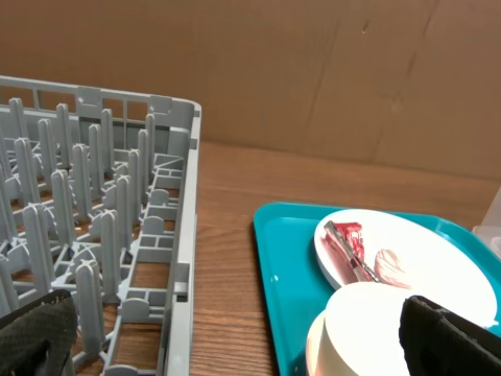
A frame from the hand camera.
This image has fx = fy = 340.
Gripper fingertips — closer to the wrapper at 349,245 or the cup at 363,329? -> cup
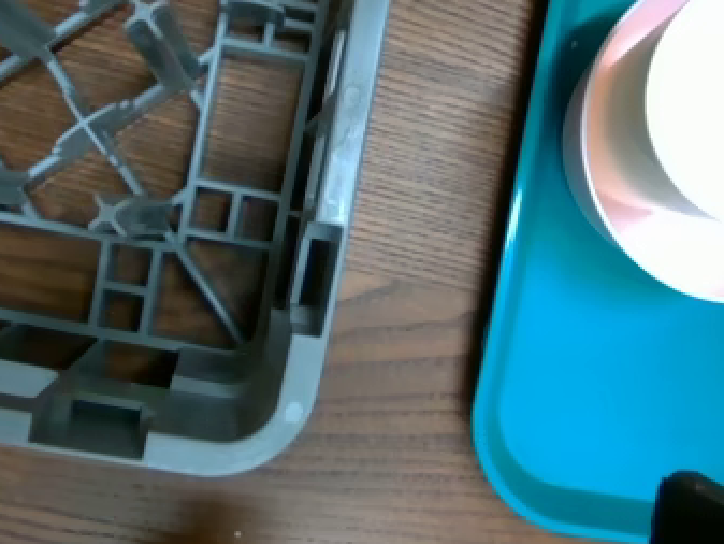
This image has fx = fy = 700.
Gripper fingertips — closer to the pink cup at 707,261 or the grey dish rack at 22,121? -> pink cup
